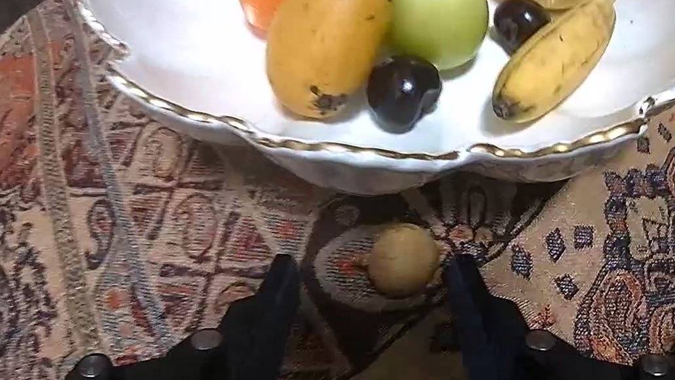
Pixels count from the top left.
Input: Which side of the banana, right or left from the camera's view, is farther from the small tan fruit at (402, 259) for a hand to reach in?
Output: Right
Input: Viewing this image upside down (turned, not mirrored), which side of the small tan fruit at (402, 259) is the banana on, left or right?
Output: Left
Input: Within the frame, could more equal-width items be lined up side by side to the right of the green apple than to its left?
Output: No
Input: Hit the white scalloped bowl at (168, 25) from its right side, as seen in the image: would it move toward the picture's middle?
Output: No
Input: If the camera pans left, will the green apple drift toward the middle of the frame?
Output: No
